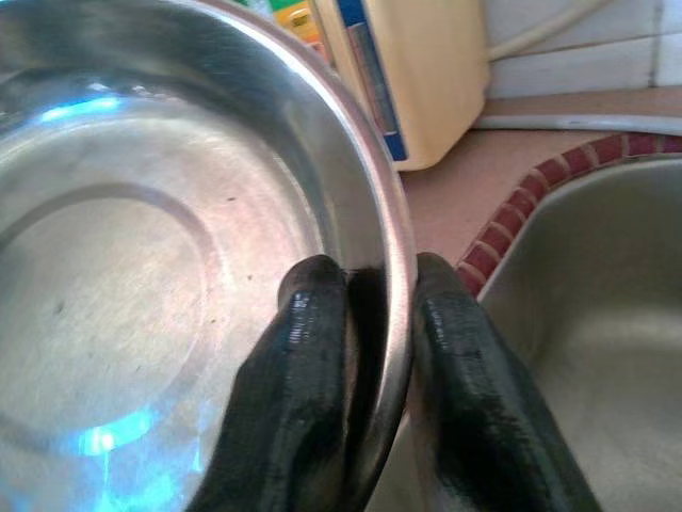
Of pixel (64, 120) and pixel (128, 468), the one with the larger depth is pixel (64, 120).
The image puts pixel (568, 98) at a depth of 343 mm.
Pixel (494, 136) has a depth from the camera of 340 mm.
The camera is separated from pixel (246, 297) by 122 mm.
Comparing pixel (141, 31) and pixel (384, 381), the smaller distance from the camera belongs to pixel (384, 381).
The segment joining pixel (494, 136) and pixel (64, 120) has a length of 297 mm.
